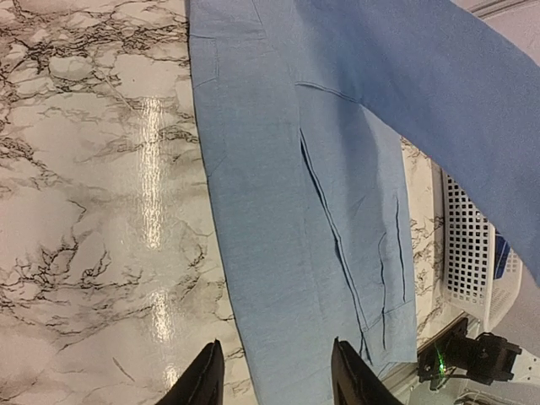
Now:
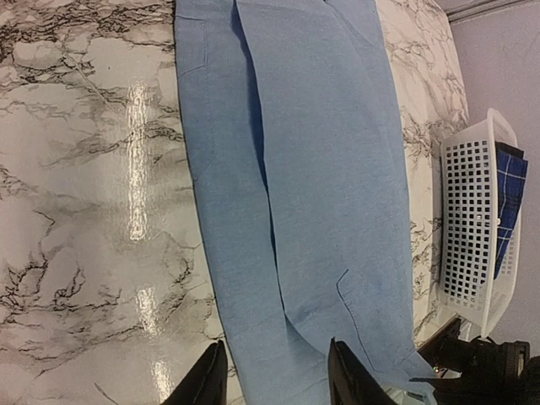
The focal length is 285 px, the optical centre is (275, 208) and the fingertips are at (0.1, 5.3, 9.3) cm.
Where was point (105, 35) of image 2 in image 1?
[129, 51]
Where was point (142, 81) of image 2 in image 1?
[162, 91]
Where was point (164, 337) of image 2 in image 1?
[179, 316]
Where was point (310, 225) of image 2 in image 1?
[315, 218]
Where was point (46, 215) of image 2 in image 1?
[79, 204]
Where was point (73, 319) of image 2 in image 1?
[98, 296]
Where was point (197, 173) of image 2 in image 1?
[210, 170]
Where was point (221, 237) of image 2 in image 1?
[232, 226]
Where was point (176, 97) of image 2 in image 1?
[192, 105]
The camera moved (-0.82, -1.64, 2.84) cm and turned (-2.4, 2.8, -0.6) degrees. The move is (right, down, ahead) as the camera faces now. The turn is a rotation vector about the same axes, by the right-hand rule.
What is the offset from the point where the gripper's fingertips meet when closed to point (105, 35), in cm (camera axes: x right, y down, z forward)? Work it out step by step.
Same point in image 1: (129, 51)
Lens distortion: too large to triangulate
Estimated depth ≈ 15.4 cm
Right of the camera ≈ -12.2 cm
Down from the camera ≈ -12.5 cm
Offset = (right, down, depth) − fingertips = (-12.2, -12.5, 15.4) − (0.1, 5.3, 9.3) = (-12.3, -17.8, 6.1) cm
Would the fingertips close on that exact spot? no
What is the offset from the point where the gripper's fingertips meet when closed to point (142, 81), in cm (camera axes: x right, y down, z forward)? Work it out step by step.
Same point in image 1: (162, 91)
Lens distortion: too large to triangulate
Estimated depth ≈ 17.3 cm
Right of the camera ≈ -9.4 cm
Down from the camera ≈ -9.0 cm
Offset = (right, down, depth) − fingertips = (-9.4, -9.0, 17.3) − (0.1, 5.3, 9.3) = (-9.5, -14.3, 8.0) cm
Would the fingertips close on that exact spot? no
